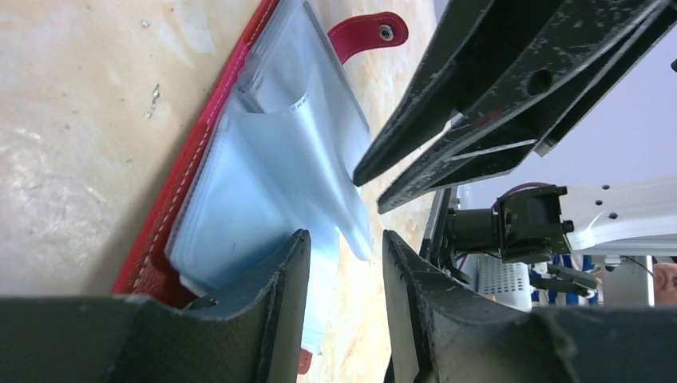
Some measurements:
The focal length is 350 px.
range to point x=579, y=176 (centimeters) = 69
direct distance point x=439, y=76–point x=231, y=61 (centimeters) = 8
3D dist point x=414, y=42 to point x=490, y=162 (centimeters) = 30
